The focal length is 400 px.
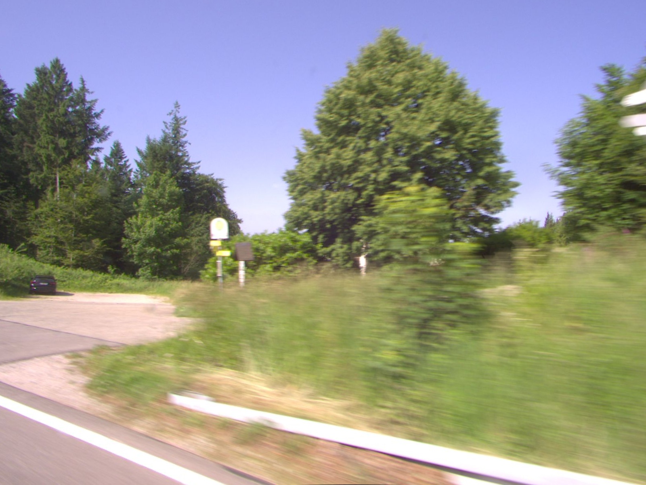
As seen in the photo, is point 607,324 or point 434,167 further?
point 434,167

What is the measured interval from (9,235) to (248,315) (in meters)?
80.3

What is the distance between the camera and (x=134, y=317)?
39.1 ft

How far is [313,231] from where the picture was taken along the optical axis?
17878 mm

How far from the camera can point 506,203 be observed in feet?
51.7

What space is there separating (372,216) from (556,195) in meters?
9.64

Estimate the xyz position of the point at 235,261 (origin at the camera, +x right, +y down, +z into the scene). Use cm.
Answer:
(-391, 82, 1819)

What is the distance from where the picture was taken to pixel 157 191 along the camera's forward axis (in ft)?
167

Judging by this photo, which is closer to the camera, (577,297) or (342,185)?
(577,297)

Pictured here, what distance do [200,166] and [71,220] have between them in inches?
1083

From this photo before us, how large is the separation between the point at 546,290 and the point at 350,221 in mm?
14959

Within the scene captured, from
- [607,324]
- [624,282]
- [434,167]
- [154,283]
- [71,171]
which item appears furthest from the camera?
[71,171]

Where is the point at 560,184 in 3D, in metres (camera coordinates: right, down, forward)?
(9.24, -2.18, 14.90)

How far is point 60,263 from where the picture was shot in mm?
48131

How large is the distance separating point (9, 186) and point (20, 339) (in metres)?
74.3

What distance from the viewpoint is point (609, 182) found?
15046mm

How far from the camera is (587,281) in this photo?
4590 millimetres

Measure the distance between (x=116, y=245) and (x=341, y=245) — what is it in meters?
46.9

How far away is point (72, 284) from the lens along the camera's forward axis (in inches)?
1650

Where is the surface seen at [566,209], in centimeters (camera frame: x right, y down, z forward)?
(908, -118, 1422)

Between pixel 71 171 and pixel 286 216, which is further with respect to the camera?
pixel 71 171

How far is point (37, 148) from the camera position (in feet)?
173

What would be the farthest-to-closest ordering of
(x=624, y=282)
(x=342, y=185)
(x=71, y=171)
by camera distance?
(x=71, y=171), (x=342, y=185), (x=624, y=282)
